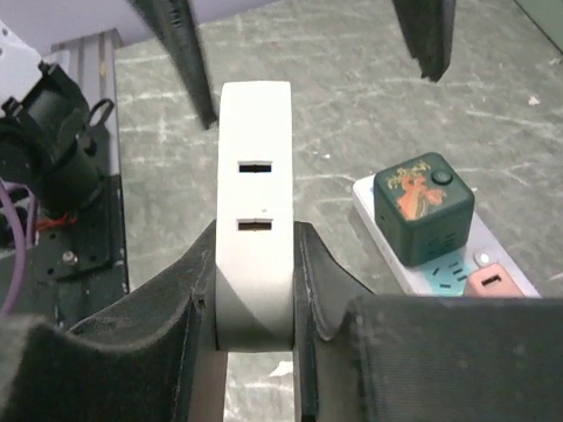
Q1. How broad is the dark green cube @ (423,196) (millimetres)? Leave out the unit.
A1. 73

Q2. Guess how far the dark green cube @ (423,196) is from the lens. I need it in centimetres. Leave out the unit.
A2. 35.5

